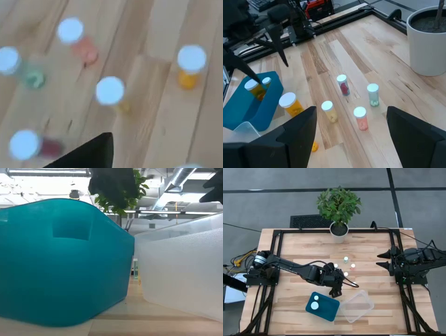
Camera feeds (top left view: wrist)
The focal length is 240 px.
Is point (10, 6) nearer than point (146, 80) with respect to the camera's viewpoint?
No

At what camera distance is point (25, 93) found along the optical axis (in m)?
0.317

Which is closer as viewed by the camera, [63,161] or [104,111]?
[63,161]

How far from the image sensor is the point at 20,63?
26.7cm

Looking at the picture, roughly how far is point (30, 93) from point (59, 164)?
9.94 inches

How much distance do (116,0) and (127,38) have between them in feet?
0.192

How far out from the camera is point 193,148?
24.9 centimetres

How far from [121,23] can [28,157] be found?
191 mm

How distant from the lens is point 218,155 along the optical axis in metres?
0.241

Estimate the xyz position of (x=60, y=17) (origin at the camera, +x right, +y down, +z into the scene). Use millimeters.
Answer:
(-65, -87, 342)

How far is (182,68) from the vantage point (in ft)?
0.724

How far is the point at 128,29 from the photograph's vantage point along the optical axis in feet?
1.033

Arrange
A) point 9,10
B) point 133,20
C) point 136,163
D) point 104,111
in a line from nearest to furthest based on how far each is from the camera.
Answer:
point 136,163
point 104,111
point 133,20
point 9,10

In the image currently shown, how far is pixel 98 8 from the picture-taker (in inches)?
13.18

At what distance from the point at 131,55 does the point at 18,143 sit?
0.157 m

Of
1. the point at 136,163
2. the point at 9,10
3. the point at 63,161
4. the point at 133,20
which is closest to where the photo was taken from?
the point at 63,161

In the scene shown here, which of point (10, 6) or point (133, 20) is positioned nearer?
point (133, 20)

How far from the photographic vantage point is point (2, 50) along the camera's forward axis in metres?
0.266

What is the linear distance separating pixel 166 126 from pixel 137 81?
0.063 m

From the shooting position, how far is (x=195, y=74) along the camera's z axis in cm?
23.3

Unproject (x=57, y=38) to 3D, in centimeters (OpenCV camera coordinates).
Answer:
(-6.7, -5.8, 33.3)

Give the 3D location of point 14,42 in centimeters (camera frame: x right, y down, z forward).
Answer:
(-12.3, -5.3, 34.4)

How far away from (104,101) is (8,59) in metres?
0.108
